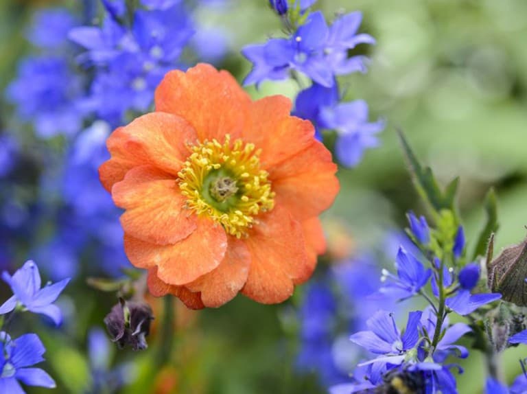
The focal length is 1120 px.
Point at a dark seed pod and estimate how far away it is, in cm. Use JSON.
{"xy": [130, 324], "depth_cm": 19.0}
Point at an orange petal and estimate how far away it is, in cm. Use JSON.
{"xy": [182, 254], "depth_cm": 18.4}
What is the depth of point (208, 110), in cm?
19.4
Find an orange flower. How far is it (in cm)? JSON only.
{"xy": [219, 191], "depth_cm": 19.9}
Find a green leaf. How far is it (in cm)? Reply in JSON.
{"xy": [429, 182], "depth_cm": 19.3}
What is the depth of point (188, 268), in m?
0.182
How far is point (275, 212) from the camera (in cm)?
19.7
